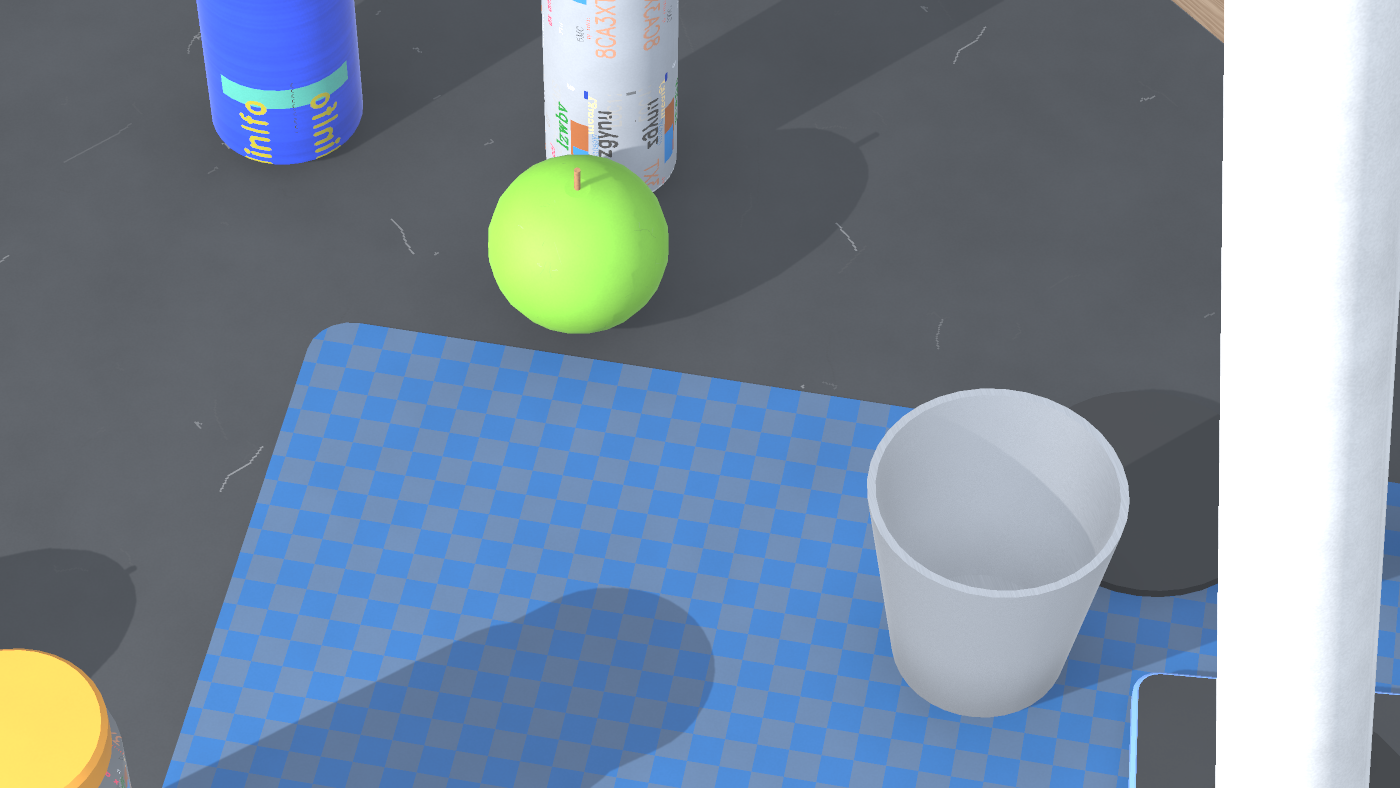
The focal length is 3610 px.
range to the cup near column 991, row 528: 132 centimeters
sensor-to-pixel column 1221, row 8 distance: 275 centimeters
range to pixel column 1175, row 731: 129 centimeters
measured depth of pixel column 713, row 652: 132 centimeters
camera range to pixel column 404, row 25: 152 centimeters
